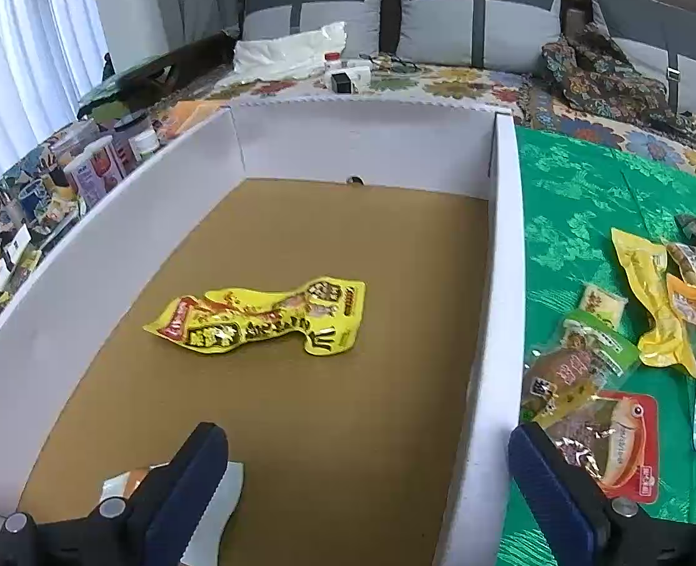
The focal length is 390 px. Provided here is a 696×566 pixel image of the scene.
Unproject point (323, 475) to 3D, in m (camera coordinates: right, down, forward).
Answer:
(-0.014, 0.104, 0.192)

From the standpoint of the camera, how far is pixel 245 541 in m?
0.17

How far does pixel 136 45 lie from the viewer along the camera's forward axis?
3.869ft

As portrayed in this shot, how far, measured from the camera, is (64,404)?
23.2 cm

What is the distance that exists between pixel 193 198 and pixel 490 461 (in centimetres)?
36.1

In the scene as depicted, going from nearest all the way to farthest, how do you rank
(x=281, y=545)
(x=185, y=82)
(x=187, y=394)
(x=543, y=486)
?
(x=543, y=486), (x=281, y=545), (x=187, y=394), (x=185, y=82)

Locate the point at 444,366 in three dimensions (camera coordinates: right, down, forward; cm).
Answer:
(6.1, 5.3, 23.4)

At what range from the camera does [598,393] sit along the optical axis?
7.36 inches

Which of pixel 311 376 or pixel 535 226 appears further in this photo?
pixel 535 226

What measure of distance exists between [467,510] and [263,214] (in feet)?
1.10

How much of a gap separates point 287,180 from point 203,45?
129.3 cm

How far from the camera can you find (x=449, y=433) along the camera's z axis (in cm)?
20.1

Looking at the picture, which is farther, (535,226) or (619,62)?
(619,62)

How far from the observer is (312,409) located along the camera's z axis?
0.22 meters

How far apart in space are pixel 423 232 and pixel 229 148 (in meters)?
0.24

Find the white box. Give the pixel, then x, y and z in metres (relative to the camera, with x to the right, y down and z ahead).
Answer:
(503, 291), at (0.065, 0.003, 0.153)

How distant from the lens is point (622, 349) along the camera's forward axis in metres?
0.20

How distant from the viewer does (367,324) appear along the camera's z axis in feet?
0.87
